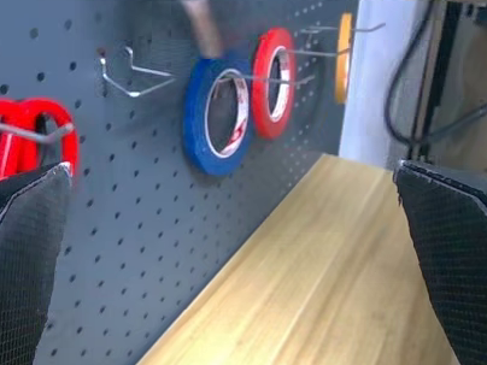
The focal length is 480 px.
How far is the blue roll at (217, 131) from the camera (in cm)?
42.6
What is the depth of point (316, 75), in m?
0.631
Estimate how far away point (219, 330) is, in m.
0.442
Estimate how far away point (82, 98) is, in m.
0.287
